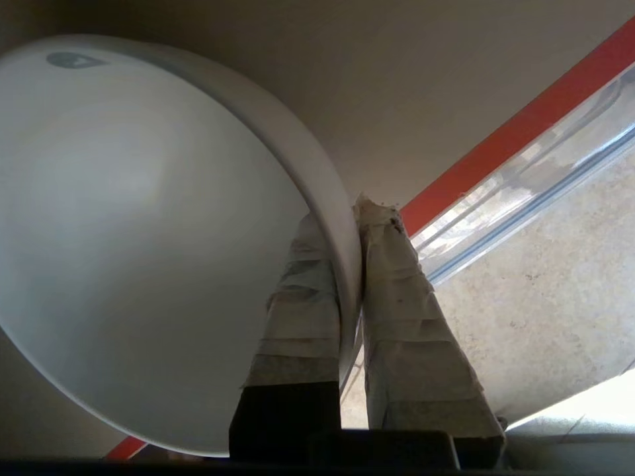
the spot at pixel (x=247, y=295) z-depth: 0.170 metres
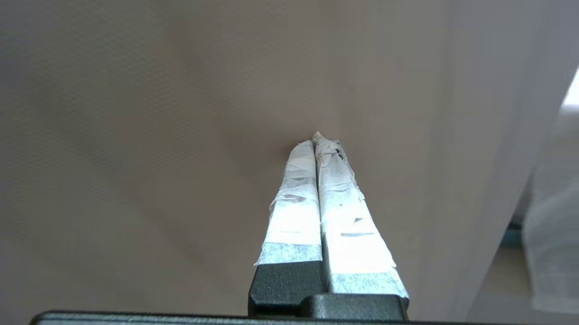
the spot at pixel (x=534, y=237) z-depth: 0.363 metres
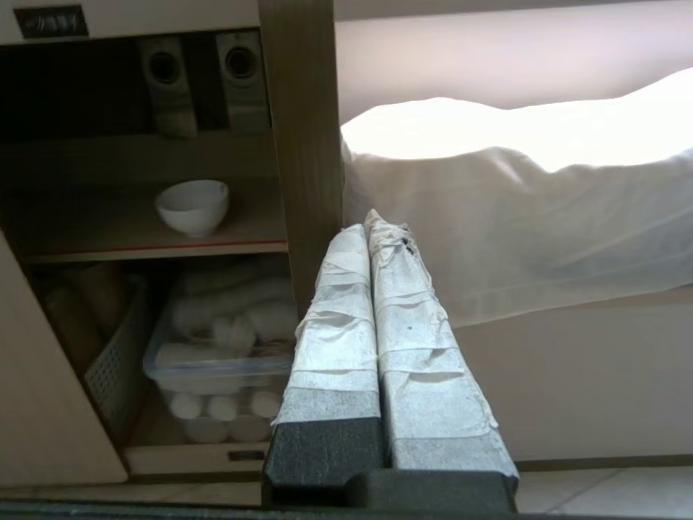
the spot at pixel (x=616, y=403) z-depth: 0.816 metres
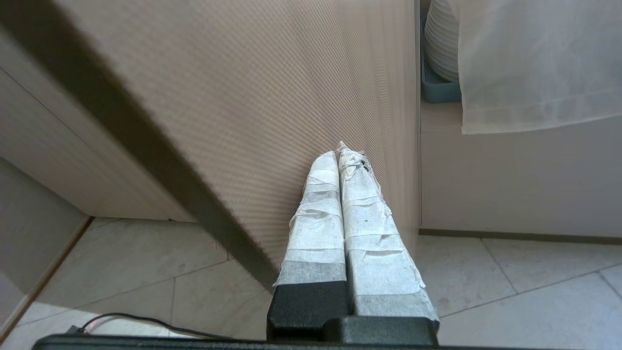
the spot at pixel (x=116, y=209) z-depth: 1.154 metres
